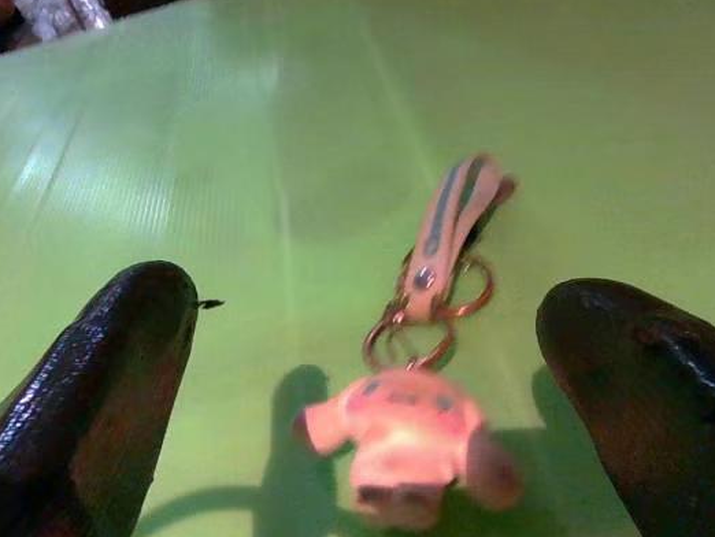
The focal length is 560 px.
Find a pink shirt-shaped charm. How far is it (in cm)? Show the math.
Position in the image: (419, 433)
Opposite edges: (355, 493), (478, 410)
Span in pixels = √((478 − 355)² + (493 − 410)²) = 148 px
True span ≈ 3.3 cm
Depth = focal length × true span / span in pixels = 560 × 3.3 / 148 = 12.5 cm
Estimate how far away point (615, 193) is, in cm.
19.7
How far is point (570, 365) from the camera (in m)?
0.094
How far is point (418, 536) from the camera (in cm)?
13.2
